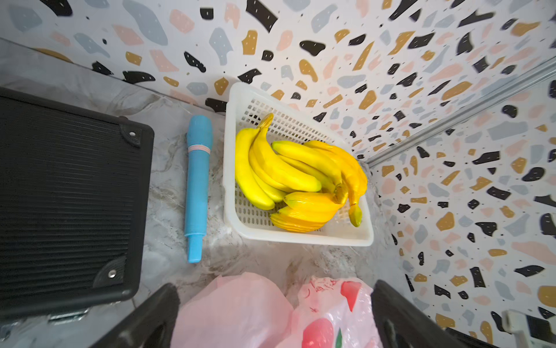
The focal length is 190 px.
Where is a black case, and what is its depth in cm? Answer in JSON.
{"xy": [69, 195], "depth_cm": 19.6}
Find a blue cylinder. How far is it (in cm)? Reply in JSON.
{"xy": [197, 186], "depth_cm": 30.9}
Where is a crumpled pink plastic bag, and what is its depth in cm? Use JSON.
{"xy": [256, 310], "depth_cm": 24.9}
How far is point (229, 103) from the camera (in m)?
0.312
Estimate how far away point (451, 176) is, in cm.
63.1
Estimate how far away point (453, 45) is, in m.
0.403
